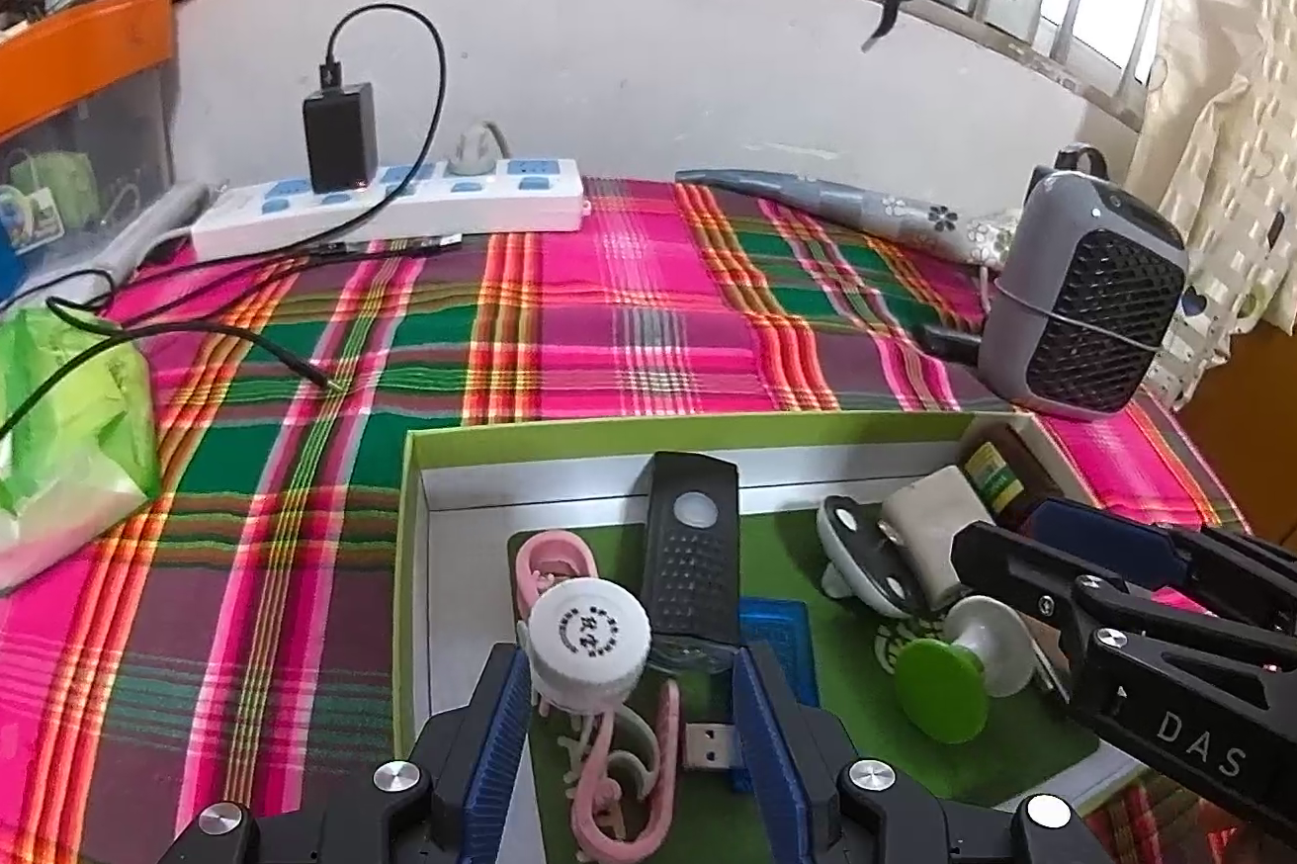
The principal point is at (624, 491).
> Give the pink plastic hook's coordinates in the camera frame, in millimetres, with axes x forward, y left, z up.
[119, 9, -66]
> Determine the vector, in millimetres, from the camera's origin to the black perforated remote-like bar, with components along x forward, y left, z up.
[165, -17, -11]
